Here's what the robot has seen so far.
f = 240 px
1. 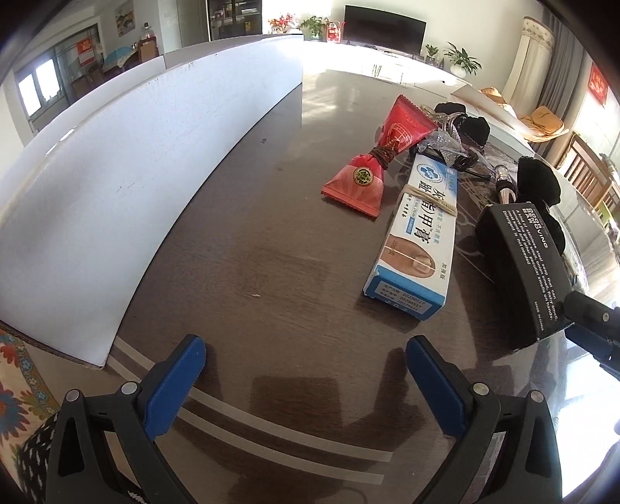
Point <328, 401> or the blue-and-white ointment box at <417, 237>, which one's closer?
Point <328, 401>.
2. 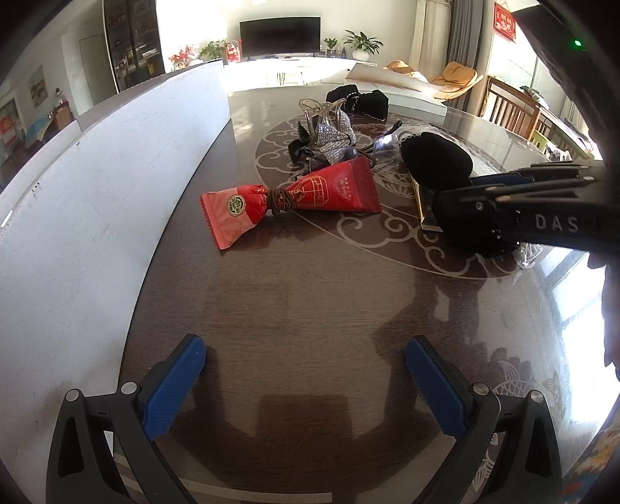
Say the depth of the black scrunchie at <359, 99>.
Approx. 283 millimeters.
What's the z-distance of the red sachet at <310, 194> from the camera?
Approx. 150 millimeters.
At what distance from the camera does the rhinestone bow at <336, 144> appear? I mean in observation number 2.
Approx. 191 millimeters.
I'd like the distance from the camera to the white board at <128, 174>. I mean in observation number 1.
Approx. 93 millimeters.
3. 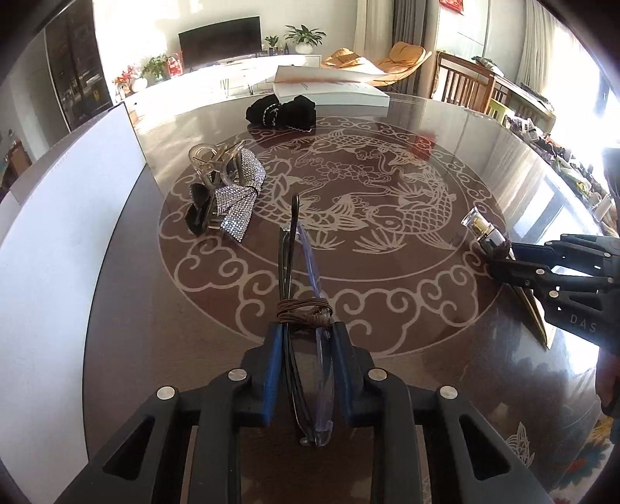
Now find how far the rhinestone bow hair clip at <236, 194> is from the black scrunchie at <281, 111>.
Approx. 176 millimeters.
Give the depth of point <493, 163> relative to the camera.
Approx. 261 millimeters.
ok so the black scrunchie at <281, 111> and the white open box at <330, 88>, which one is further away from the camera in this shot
The white open box.
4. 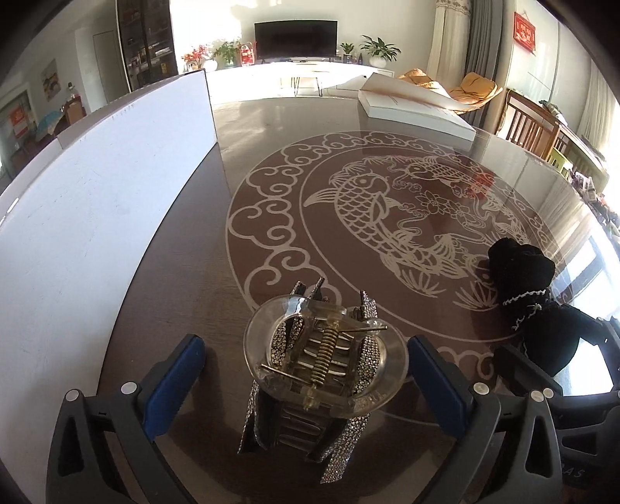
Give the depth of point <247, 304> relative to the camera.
Approx. 129 millimeters.
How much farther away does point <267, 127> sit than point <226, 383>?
Approx. 175 millimeters.
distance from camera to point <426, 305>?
Approx. 127 millimeters.
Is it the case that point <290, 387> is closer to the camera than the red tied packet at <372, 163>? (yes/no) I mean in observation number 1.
Yes.
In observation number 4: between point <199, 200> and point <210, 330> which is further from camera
Point <199, 200>.
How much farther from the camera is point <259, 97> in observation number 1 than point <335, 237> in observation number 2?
51 millimeters.
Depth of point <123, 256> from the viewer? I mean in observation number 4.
Approx. 127 millimeters.
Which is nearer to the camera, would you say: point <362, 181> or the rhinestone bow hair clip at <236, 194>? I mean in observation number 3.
The rhinestone bow hair clip at <236, 194>.
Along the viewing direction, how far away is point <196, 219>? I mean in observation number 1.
Approx. 153 millimeters.
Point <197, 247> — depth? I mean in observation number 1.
Approx. 142 millimeters.
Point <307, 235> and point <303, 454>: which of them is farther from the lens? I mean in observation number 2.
Point <307, 235>.
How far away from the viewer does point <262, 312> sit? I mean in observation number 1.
Approx. 122 millimeters.
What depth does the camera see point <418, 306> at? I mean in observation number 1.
Approx. 110 millimeters.
